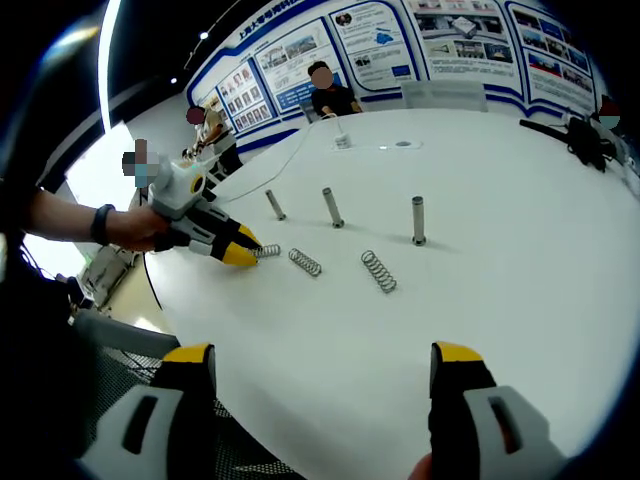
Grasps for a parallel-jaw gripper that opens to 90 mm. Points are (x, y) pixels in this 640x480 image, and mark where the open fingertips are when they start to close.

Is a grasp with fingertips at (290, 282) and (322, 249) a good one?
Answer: Yes

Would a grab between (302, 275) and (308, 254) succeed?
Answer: No

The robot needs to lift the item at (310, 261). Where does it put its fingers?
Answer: [[294, 273], [316, 254]]

